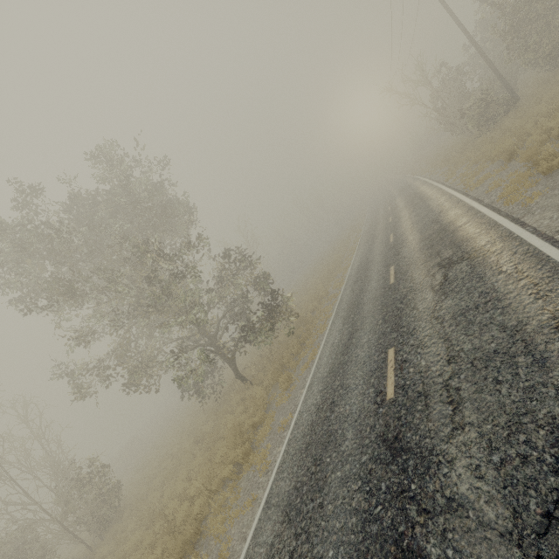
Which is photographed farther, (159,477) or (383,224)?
(383,224)

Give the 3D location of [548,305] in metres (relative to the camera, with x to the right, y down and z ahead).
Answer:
(4.26, 0.41, 4.42)

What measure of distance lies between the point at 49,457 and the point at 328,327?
1704 cm

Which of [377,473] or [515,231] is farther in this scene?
[515,231]

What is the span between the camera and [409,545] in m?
3.26

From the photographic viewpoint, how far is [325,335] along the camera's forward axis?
12.2 meters

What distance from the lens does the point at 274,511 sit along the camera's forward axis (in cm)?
572

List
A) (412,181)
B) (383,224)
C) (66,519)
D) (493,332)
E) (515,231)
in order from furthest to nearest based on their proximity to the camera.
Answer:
1. (412,181)
2. (383,224)
3. (66,519)
4. (515,231)
5. (493,332)

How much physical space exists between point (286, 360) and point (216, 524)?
23.0 feet

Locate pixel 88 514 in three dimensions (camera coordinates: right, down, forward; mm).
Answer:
(-9303, 11475, 13625)

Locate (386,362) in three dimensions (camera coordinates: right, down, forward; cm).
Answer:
(251, 196, 656)

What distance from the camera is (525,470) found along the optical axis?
117 inches

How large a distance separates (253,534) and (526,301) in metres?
6.86

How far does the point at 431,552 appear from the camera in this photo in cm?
304

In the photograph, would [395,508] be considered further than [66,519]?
No

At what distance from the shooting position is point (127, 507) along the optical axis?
52.2 feet

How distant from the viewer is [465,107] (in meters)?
18.6

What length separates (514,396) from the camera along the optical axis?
3.68 metres

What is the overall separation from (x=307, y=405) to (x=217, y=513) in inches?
151

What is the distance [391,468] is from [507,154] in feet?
43.6

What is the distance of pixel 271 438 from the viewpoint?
8961 millimetres

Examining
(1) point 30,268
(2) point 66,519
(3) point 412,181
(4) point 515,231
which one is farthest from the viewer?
(3) point 412,181

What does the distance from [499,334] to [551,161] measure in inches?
291
